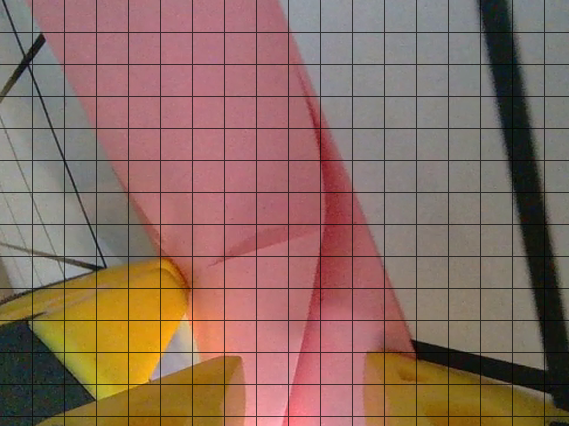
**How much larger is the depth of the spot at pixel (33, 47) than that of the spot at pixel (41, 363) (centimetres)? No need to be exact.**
7

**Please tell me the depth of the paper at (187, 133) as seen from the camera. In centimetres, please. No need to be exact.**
12

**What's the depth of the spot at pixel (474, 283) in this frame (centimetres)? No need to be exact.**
7

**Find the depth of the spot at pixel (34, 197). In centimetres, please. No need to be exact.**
29

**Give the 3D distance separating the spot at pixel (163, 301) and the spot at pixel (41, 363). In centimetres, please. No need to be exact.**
3

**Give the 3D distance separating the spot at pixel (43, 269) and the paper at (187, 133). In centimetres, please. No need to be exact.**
29

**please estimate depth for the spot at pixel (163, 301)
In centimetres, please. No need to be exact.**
14

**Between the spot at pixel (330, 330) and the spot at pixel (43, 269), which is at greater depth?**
spot at pixel (43, 269)

